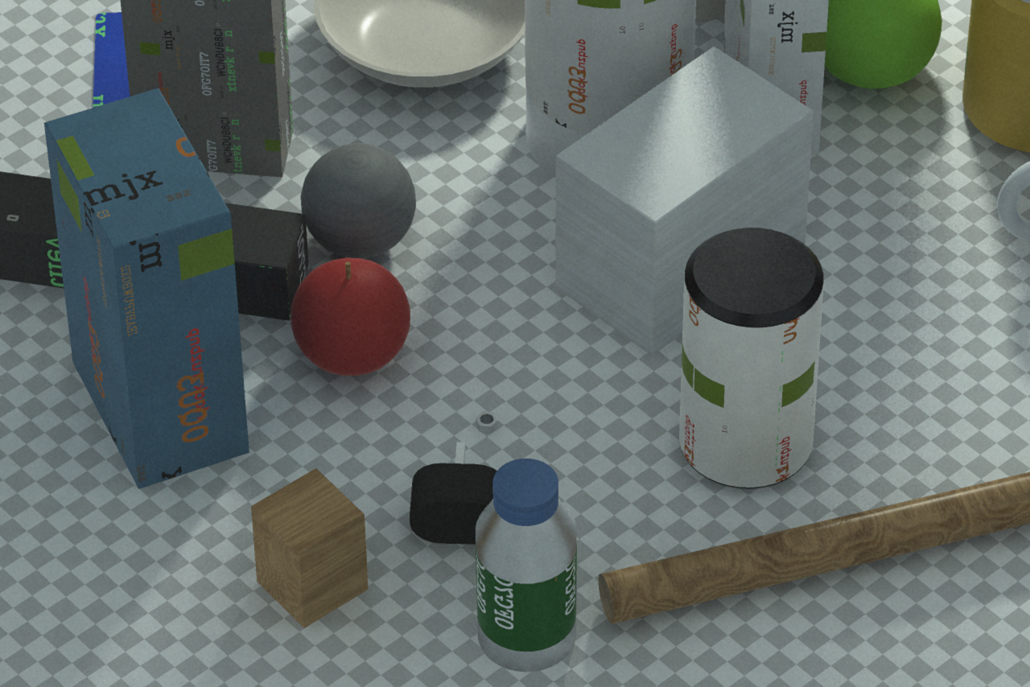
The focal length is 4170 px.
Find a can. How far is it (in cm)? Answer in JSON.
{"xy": [750, 356], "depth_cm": 197.1}
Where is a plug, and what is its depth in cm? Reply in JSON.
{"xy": [450, 499], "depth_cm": 199.6}
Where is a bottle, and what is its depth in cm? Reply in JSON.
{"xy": [526, 569], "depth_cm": 191.1}
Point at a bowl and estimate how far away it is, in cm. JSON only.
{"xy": [422, 37], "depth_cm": 226.7}
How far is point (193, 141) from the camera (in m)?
2.19
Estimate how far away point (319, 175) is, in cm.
212.3
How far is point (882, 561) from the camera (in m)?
2.01
